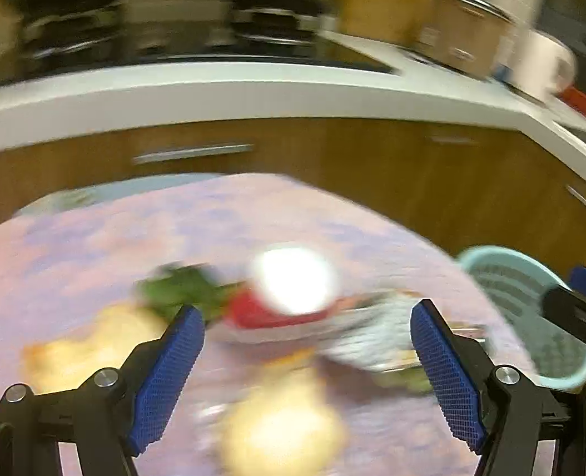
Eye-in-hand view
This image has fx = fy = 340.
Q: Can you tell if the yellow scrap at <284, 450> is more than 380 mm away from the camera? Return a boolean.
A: false
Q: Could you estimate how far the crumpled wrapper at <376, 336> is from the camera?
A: about 213 mm
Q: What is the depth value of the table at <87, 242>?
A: about 267 mm
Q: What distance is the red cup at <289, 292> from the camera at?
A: about 193 mm
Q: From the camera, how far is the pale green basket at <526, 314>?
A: about 499 mm
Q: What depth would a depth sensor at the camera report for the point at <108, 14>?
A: about 457 mm
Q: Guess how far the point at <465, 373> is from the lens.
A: about 75 mm
